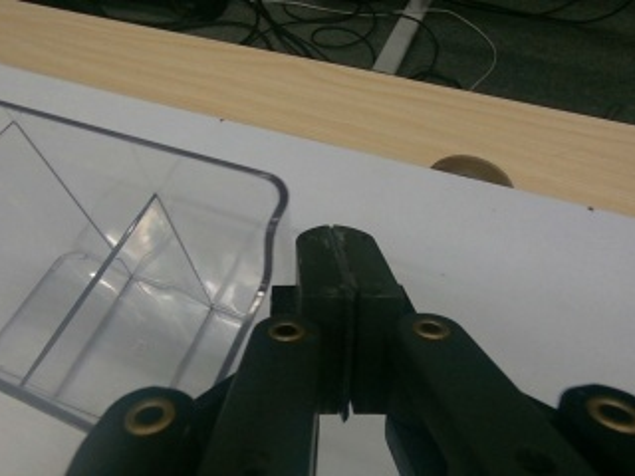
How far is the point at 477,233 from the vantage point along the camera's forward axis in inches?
8.08

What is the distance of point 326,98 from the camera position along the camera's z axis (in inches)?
11.30

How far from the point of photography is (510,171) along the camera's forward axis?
25.6 centimetres

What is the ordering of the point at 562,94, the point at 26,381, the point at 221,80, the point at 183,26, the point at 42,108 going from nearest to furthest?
the point at 26,381 → the point at 42,108 → the point at 221,80 → the point at 562,94 → the point at 183,26

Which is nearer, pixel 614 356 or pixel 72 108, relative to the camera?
pixel 614 356

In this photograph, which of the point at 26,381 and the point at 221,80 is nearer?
the point at 26,381

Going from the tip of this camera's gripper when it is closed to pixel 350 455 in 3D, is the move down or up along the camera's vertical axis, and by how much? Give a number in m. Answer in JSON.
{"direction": "down", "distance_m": 0.069}

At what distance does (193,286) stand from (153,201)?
5.6cm

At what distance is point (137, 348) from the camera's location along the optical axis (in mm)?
175

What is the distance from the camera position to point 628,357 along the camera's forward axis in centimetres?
17.4

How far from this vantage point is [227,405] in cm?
5.7

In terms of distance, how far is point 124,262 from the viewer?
0.648 feet

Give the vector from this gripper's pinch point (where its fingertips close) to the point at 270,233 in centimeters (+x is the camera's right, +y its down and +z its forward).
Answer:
(-2.5, -1.1, 9.2)

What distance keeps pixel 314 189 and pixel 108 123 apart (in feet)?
0.442

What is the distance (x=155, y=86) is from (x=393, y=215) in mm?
197

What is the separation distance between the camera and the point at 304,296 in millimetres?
81

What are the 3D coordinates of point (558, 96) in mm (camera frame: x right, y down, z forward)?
(672, -397, 1239)

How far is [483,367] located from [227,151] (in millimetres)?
197

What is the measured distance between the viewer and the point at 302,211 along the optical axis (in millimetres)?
212

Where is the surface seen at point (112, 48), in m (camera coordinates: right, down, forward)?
(-0.158, -0.146, 0.321)

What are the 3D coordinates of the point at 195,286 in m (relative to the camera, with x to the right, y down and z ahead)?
(-0.055, 0.022, 0.191)

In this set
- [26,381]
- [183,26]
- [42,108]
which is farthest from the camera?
[183,26]

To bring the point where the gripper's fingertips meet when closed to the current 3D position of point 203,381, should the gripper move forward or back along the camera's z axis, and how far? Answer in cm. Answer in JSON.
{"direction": "forward", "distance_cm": 5.4}

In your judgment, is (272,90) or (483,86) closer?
(272,90)

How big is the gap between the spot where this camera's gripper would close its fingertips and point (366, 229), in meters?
0.097

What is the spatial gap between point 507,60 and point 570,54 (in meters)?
0.195

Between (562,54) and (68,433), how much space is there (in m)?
1.577
